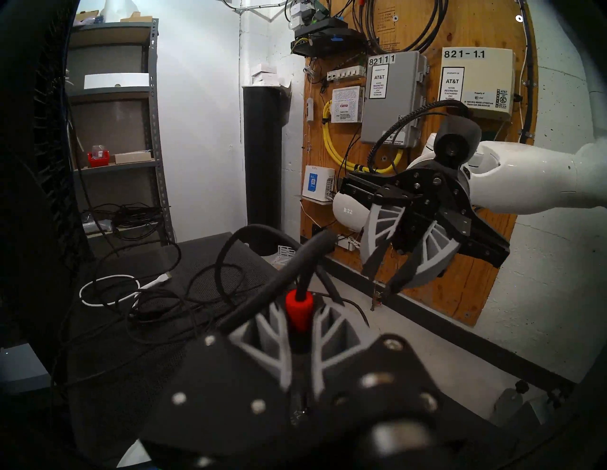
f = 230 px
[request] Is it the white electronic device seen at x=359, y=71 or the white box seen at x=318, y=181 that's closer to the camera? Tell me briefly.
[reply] Looks like the white electronic device.
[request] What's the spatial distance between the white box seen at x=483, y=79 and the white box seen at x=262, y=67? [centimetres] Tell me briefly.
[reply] About 129.9 centimetres apart.
